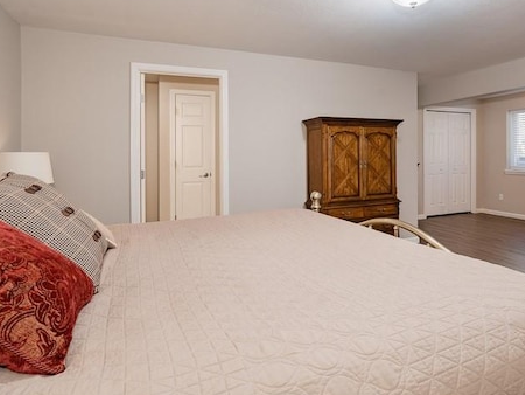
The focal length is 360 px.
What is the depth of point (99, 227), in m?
1.724
